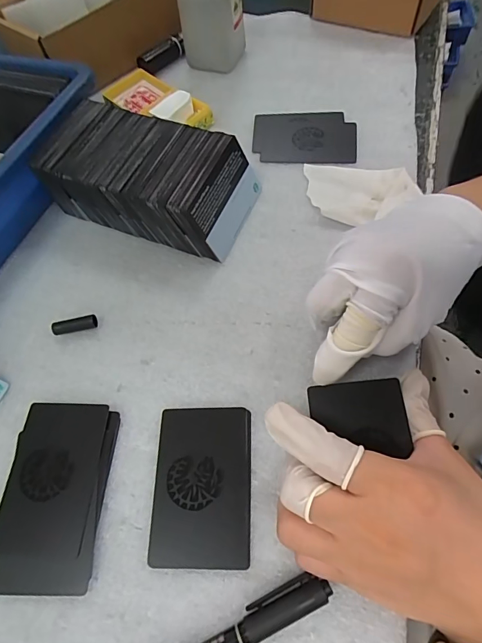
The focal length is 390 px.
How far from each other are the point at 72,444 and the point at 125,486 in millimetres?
42

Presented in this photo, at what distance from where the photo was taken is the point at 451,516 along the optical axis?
167 millimetres

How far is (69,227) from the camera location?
1.101 ft

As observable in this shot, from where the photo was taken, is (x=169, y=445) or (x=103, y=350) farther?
(x=103, y=350)

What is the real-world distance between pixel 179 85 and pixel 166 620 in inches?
18.02

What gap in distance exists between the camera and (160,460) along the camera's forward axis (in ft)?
0.771

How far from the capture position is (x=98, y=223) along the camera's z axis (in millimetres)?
332

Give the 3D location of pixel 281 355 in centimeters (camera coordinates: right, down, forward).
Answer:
(2.7, 2.3, 26.4)

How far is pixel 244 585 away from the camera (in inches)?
8.05

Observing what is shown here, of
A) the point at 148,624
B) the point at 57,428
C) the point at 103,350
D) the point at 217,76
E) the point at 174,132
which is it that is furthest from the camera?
the point at 217,76

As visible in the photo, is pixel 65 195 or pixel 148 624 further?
pixel 65 195

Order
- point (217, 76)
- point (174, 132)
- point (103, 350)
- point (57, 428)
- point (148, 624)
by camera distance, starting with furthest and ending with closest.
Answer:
1. point (217, 76)
2. point (174, 132)
3. point (103, 350)
4. point (57, 428)
5. point (148, 624)

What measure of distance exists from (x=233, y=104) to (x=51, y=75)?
0.167 m

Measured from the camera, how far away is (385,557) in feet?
0.564

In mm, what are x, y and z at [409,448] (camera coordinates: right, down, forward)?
(93, 70, 215)

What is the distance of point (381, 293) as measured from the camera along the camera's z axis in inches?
8.26

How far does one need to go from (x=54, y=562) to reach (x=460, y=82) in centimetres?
186.9

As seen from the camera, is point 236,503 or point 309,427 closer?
point 309,427

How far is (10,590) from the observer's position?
8.20 inches

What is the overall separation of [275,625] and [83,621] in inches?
3.88

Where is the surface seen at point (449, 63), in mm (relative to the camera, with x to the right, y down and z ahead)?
(785, -971, 1473)

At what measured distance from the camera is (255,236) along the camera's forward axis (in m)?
0.317

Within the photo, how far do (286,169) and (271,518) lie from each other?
0.279 metres
